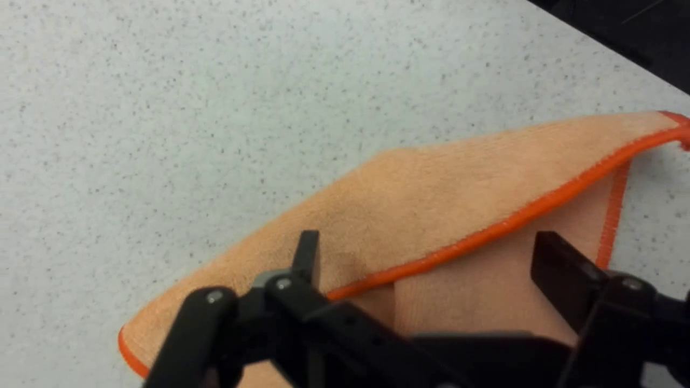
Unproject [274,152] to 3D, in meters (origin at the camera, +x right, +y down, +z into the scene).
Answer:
(-0.037, -0.022, 0.201)

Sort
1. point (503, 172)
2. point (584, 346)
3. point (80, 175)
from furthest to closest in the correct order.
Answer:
point (80, 175)
point (503, 172)
point (584, 346)

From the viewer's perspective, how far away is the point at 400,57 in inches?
7.26

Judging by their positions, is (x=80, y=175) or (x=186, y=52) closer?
(x=186, y=52)

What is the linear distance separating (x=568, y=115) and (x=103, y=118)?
23.5 centimetres

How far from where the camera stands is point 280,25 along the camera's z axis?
193 mm

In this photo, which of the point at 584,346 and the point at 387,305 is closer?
the point at 584,346

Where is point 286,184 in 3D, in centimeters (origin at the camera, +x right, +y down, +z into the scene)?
(-3.1, -0.6, 20.2)

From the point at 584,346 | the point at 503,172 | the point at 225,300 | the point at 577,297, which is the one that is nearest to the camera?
the point at 584,346

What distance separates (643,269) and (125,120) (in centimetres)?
26.6

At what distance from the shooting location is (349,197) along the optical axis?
19.1 cm

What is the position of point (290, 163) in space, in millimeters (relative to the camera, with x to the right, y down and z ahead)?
(-29, -16, 201)

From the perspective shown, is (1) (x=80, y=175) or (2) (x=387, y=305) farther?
(1) (x=80, y=175)

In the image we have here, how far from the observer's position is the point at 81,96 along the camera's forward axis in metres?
0.217

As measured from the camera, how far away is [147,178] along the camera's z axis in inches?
8.52

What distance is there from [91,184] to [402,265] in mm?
179

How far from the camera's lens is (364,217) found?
18.7 cm

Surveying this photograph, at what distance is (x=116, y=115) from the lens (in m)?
0.215

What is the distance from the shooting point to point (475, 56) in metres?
0.179

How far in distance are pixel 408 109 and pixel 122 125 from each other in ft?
0.505

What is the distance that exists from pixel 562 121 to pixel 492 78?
36 millimetres

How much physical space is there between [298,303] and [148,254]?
6.02 inches

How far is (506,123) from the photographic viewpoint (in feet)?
0.591
